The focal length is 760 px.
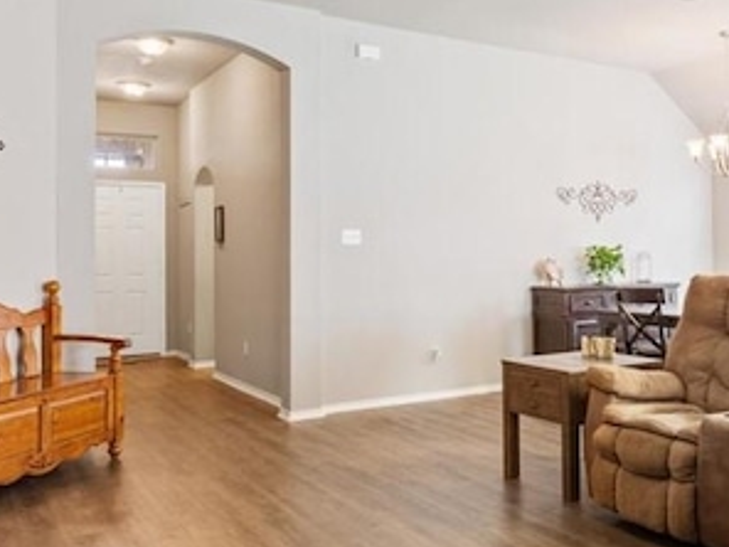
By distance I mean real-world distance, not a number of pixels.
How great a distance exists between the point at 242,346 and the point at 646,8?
4.57m

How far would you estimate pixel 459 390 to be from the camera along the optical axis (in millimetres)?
6559

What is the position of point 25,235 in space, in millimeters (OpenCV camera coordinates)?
(-1933, -228, 4967)

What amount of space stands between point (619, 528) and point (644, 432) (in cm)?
49

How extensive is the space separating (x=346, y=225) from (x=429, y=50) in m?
1.70

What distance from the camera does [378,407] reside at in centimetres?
615

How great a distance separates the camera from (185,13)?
5.53 m

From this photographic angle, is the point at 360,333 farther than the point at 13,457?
Yes

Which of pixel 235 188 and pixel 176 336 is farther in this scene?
pixel 176 336

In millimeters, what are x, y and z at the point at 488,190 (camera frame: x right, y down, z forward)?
(1139, -747, 6747)

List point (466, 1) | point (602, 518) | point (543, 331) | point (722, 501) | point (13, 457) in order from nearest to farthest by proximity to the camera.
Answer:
point (722, 501)
point (602, 518)
point (13, 457)
point (466, 1)
point (543, 331)

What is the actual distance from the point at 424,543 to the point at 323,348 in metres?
2.89

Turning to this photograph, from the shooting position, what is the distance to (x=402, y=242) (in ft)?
20.8

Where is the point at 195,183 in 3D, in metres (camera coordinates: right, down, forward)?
(-1.77, -0.99, 8.87)

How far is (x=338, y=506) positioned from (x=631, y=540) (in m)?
1.46

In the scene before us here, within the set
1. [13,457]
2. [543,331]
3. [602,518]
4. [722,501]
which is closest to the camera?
[722,501]

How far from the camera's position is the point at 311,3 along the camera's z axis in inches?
226

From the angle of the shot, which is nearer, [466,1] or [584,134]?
[466,1]

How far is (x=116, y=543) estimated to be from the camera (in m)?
3.54

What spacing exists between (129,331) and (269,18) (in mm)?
4875

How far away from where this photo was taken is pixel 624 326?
215 inches

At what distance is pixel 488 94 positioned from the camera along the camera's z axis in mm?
6740

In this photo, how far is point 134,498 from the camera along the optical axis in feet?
13.6
